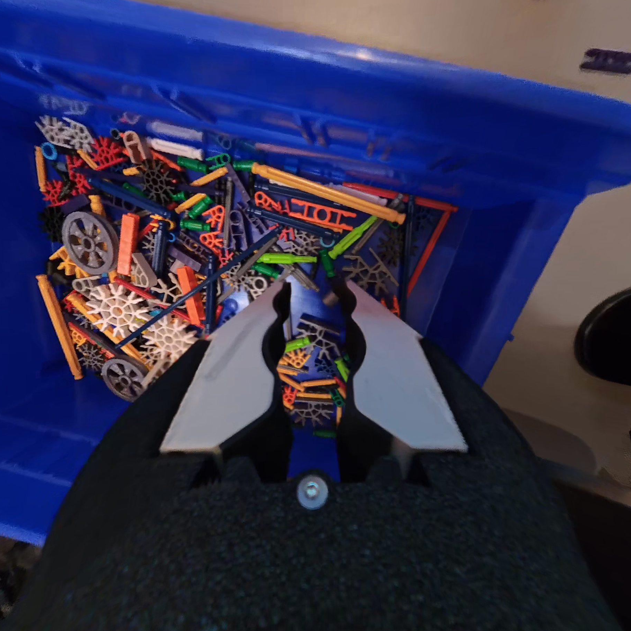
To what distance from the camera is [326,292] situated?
0.589ft

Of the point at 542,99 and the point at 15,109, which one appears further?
the point at 15,109

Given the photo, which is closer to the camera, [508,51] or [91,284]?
[508,51]

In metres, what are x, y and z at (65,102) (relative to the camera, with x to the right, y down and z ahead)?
(-0.116, -0.099, 0.131)

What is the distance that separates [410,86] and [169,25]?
5.4 centimetres

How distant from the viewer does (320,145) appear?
0.108 meters

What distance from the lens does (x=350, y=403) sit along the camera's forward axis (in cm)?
7.3

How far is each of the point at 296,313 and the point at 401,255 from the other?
76 mm

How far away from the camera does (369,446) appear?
0.230ft

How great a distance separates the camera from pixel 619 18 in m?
0.121

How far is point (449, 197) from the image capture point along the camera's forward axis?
139 mm

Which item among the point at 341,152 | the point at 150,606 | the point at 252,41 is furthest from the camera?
the point at 341,152

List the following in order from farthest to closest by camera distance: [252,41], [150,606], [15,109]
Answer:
[15,109]
[252,41]
[150,606]

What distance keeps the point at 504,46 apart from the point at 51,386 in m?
0.350

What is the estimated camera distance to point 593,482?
0.106 meters

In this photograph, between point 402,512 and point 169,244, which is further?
point 169,244

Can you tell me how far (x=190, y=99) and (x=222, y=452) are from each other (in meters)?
0.108

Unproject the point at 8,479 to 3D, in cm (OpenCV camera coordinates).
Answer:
(-17.1, 9.2, 15.9)

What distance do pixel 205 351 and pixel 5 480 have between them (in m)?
0.172

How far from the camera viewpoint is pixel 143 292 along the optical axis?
0.182m

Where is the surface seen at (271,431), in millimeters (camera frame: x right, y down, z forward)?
(-11, 29, 71)

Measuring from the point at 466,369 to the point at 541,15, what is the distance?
0.165m

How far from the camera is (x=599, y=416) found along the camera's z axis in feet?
0.614
